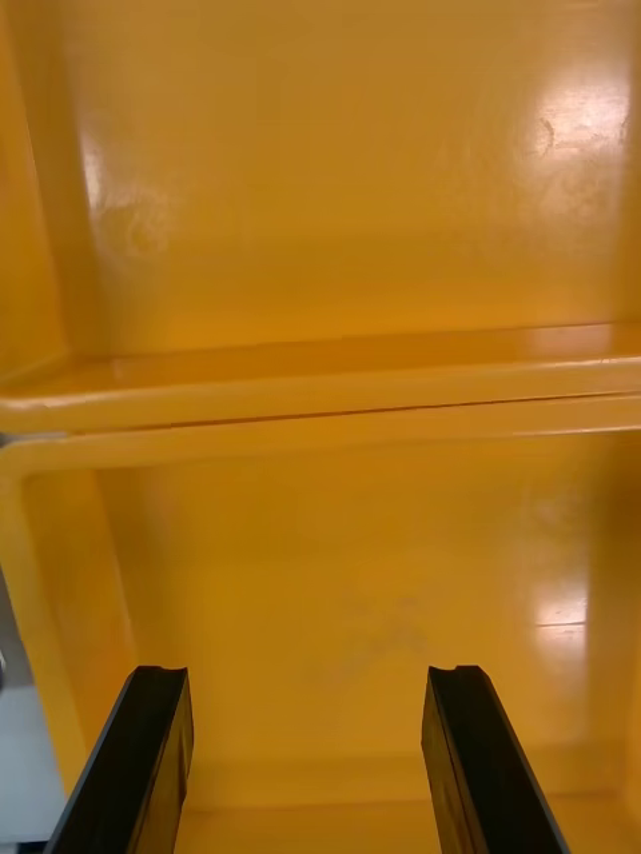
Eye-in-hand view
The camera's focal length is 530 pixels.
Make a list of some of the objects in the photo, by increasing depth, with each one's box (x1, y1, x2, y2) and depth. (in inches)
1. yellow plastic bin: [0, 0, 641, 432], 9.6 in
2. yellow plastic bin: [0, 396, 641, 854], 11.8 in

